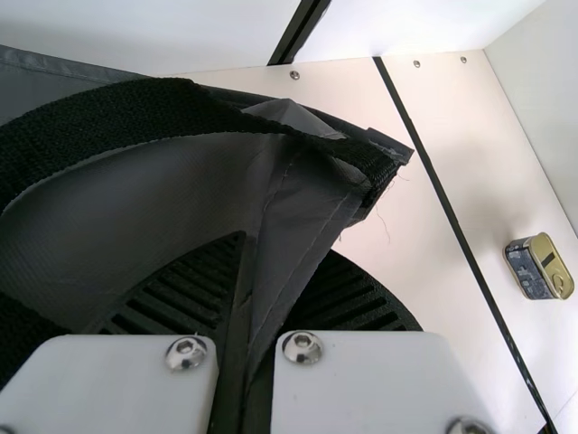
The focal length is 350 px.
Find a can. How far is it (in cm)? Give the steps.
Location: (536, 266)
Edges: (522, 239), (554, 297)
Apparent size = sqrt((554 - 522)**2 + (297 - 239)**2) = 66 px
True size ~ 9.5 cm
Depth = focal length * true size / apparent size = 350 * 9.5 / 66 = 50.4 cm
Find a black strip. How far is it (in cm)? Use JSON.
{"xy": [313, 14], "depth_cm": 41.3}
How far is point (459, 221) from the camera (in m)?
0.541
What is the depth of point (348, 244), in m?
0.443
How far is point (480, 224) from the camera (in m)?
0.561
